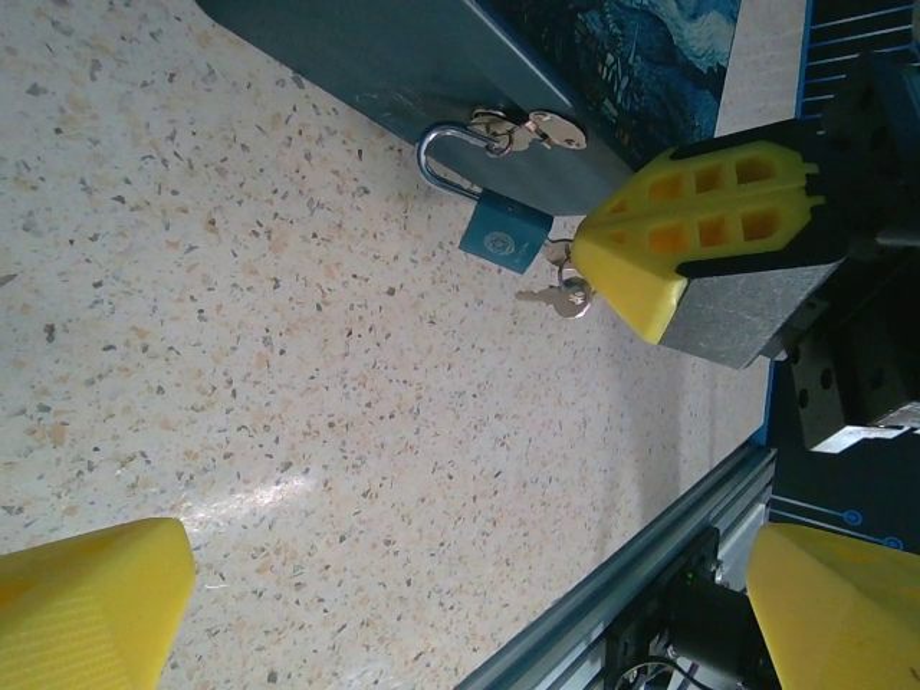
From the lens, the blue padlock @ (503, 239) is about 17.5 centimeters away.
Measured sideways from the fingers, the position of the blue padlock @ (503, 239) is 1.0 centimeters right.
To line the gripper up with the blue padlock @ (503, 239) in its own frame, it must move 2.2 centimeters up.
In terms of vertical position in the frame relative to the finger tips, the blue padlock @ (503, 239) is further up.
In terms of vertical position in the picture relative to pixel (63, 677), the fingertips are further up.
